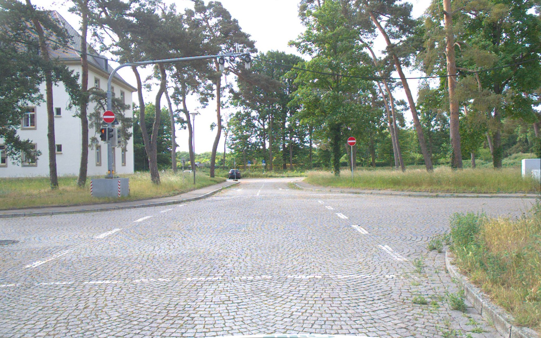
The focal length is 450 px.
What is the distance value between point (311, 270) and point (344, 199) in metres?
14.7

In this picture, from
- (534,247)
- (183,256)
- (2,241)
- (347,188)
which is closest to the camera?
(534,247)

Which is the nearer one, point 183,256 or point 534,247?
point 534,247

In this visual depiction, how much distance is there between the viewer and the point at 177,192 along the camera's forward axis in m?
27.1

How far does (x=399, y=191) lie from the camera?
25786mm

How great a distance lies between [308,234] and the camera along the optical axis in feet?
33.6

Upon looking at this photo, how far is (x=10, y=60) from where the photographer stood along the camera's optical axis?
64.5 feet

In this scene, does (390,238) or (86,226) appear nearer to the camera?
(390,238)

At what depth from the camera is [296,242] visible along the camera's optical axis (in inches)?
360

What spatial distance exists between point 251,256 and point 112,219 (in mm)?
8200

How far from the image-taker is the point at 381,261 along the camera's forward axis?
725cm

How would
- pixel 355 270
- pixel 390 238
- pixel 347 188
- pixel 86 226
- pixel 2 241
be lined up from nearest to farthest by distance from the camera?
1. pixel 355 270
2. pixel 390 238
3. pixel 2 241
4. pixel 86 226
5. pixel 347 188

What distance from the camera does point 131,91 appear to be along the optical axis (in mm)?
61308

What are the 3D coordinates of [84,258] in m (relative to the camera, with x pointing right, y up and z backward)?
(-3.40, -1.56, -8.11)

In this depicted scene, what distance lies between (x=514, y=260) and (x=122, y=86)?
189ft

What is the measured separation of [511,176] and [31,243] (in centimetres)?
2215

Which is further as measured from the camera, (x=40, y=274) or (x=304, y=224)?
(x=304, y=224)

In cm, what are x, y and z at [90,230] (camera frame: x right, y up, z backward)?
(-476, -158, -1176)

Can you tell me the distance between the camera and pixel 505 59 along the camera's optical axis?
31.6 m

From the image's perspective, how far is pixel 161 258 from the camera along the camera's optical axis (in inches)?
307

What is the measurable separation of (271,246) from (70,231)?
5.96 meters

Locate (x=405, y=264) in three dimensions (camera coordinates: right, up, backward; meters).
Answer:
(2.04, -1.45, -7.07)

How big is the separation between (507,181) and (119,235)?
20310mm
